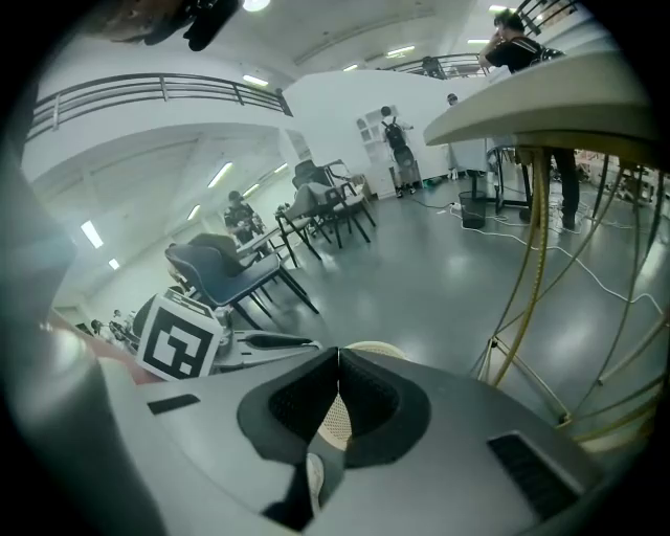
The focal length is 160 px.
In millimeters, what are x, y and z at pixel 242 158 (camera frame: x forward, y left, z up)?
(3624, 2744, 3208)

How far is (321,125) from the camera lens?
3.249 meters

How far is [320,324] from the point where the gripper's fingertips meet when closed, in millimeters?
943

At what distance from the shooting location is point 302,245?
2.771 metres

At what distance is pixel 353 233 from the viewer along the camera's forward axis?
2.170 meters

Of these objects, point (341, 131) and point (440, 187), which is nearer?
point (440, 187)

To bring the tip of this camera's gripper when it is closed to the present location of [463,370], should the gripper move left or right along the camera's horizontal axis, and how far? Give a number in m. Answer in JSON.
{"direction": "right", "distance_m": 0.486}

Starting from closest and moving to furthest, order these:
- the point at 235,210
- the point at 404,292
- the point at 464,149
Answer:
the point at 404,292
the point at 464,149
the point at 235,210

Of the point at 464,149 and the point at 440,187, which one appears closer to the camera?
the point at 464,149

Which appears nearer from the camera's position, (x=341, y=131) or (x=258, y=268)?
(x=258, y=268)

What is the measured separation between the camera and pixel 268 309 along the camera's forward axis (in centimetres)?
140.3

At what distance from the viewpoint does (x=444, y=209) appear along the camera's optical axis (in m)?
1.690

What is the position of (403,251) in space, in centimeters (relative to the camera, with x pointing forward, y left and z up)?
(130.0, -56.9, 15.2)

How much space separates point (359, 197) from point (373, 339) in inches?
60.25

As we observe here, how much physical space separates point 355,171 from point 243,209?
2.931 meters

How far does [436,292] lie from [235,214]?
2.909 m

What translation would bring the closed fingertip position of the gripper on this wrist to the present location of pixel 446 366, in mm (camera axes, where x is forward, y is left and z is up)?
(385, -435, -330)

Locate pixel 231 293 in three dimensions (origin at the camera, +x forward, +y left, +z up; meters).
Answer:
(0.791, 0.593, -0.136)

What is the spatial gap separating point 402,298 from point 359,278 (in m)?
0.414

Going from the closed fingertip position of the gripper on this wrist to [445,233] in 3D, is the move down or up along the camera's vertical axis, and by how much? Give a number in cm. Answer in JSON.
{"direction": "up", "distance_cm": 37.6}

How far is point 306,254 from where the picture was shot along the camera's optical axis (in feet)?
7.303

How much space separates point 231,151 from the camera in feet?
9.834

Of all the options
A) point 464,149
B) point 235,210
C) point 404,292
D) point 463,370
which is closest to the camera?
point 463,370

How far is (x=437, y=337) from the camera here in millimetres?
611

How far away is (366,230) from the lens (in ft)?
6.799

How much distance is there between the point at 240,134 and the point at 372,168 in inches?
117.58

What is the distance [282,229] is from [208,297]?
1231mm
